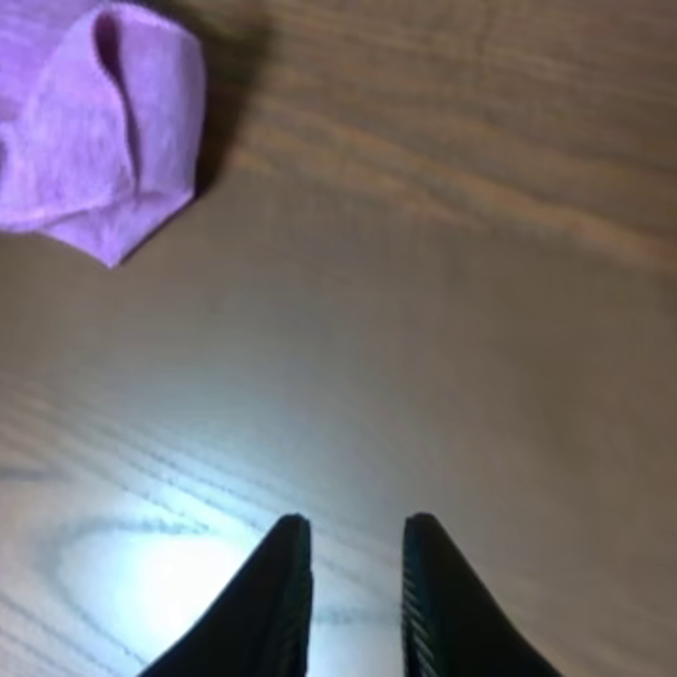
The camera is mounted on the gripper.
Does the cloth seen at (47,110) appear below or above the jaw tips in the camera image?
Above.
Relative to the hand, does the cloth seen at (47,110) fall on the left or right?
Left.
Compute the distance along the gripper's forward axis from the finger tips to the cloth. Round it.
Approx. 8 inches.
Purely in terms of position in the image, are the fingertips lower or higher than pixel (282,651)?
Higher.
